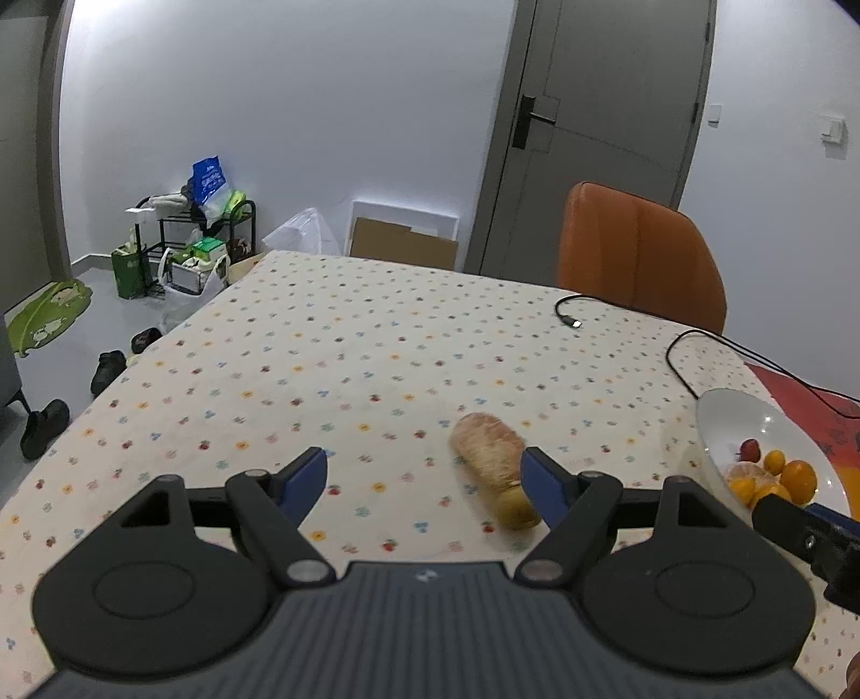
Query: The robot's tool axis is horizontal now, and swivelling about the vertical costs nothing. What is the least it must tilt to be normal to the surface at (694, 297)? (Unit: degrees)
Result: 19
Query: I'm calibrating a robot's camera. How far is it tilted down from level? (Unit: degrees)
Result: 32
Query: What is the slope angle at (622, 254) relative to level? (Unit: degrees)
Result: 70
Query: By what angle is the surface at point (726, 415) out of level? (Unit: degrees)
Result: 39
